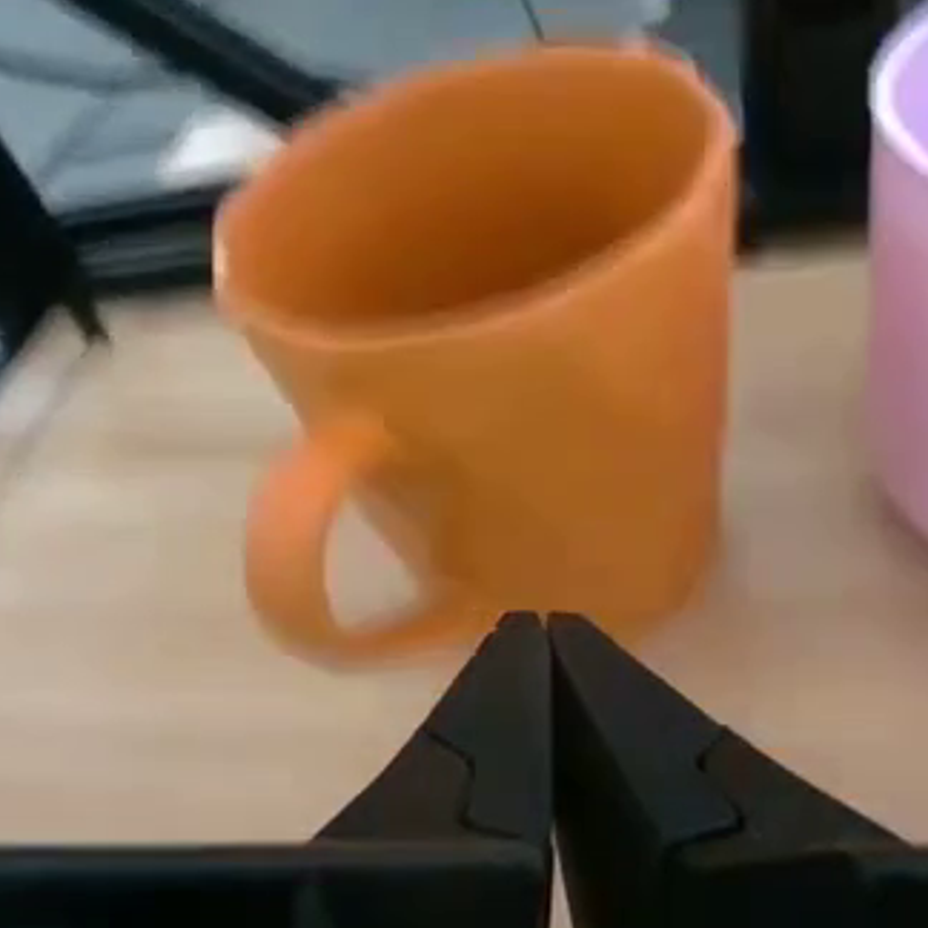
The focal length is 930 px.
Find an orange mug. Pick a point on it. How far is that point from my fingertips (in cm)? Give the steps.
Where the fingertips would meet: pixel (556, 651), depth ≈ 10.9 cm
Orange mug: pixel (479, 236), depth ≈ 18.3 cm
Forward = object depth - fingertip depth = 18.3 - 10.9 = 7.4 cm
Right of the fingertips ≈ -0.8 cm
Down from the fingertips ≈ -6.9 cm
Total distance = √(forward² + right² + down²) = √(7.4² + (-0.8)² + (-6.9)²) = 10.1 cm
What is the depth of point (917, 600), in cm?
18.4
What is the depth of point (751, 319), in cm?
25.2
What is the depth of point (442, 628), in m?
0.170
